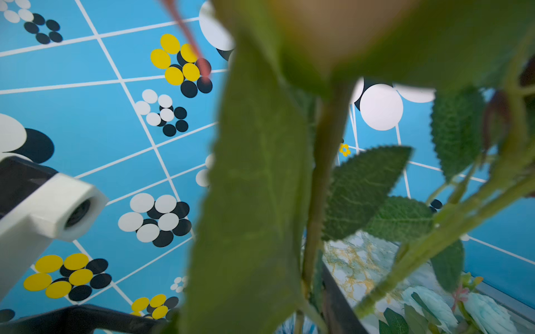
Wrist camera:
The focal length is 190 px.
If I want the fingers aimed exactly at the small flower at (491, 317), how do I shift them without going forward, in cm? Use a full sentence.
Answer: The in-plane displacement between the gripper axis and the small flower at (491, 317) amounts to 29.4 centimetres to the right and 20.6 centimetres down.
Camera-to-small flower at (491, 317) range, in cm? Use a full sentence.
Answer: From the lens, the small flower at (491, 317) is about 25.8 centimetres away.
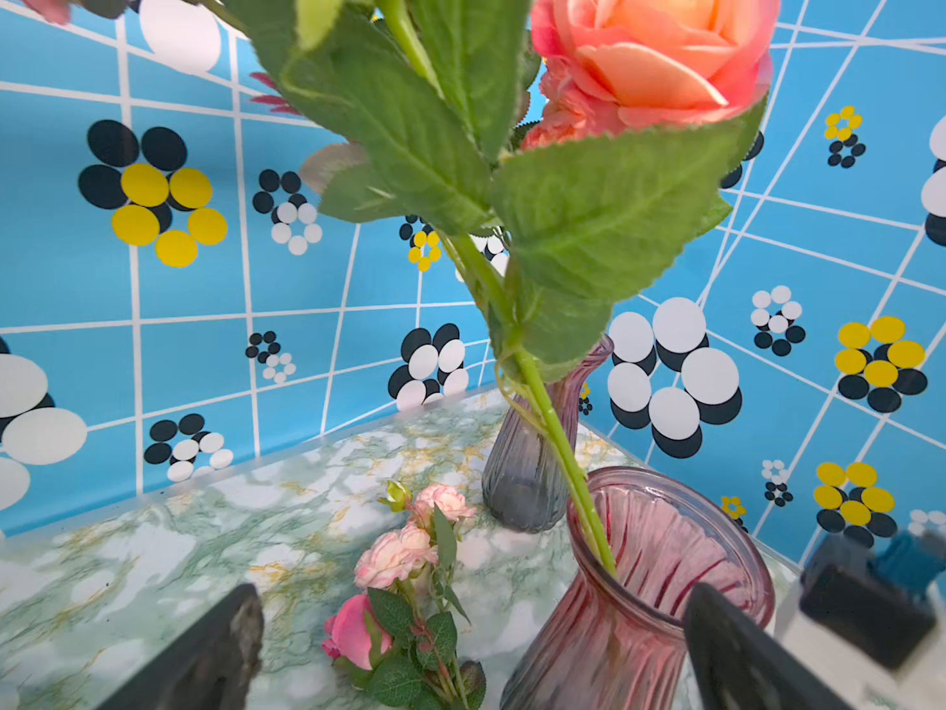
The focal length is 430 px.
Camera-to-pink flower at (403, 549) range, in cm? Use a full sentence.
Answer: From the lens, the pink flower at (403, 549) is about 37.9 centimetres away.
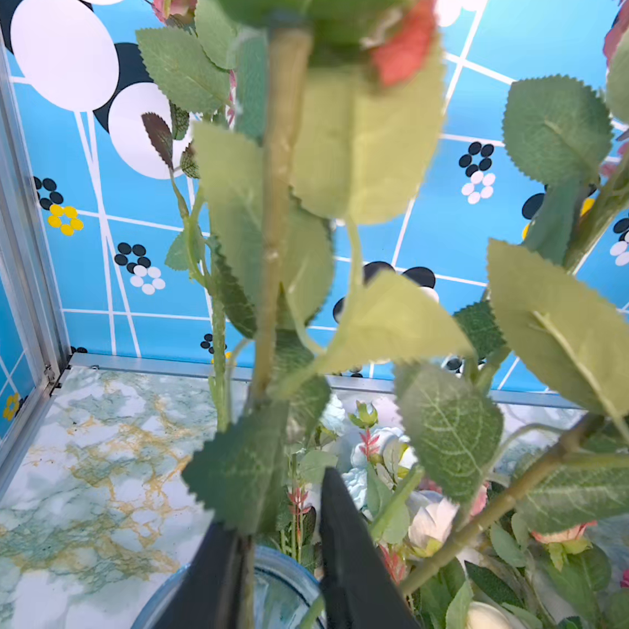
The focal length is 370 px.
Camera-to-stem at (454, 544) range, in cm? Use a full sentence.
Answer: From the lens, the stem at (454, 544) is about 14.7 centimetres away.
